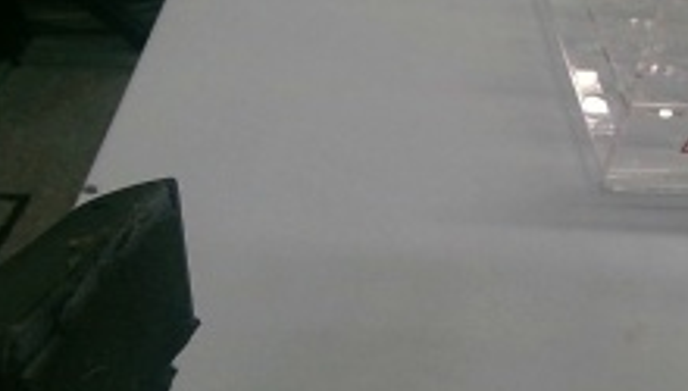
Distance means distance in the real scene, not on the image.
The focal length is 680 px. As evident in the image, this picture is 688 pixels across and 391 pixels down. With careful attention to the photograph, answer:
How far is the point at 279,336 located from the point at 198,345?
0.064ft

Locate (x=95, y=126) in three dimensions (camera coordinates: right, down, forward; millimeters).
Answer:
(-440, -123, 1280)

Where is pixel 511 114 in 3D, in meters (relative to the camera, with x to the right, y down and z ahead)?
(0.059, -0.028, 0.233)

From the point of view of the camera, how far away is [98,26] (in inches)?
57.57

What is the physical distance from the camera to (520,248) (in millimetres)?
190

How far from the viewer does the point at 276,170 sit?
0.214 m

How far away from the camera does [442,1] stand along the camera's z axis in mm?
287

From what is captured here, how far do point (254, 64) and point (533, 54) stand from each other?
0.348 feet

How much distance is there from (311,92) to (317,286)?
0.085 m

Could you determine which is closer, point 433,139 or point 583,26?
point 433,139

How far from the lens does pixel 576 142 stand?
223 mm

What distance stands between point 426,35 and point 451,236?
0.105 m

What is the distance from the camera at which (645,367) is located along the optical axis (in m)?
0.163

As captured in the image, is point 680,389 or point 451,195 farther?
point 451,195

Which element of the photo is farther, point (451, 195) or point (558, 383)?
point (451, 195)

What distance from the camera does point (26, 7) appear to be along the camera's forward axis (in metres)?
1.445

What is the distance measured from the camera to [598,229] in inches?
7.67

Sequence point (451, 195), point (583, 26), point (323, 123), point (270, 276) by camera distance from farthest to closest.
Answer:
point (583, 26), point (323, 123), point (451, 195), point (270, 276)

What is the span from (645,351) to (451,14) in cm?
16.5

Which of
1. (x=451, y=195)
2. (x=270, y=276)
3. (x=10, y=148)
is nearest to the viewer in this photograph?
(x=270, y=276)

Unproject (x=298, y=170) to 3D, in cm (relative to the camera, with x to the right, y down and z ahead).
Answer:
(-1.3, -0.8, 21.4)

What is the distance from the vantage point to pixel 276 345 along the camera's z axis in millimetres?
170

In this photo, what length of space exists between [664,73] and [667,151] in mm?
25
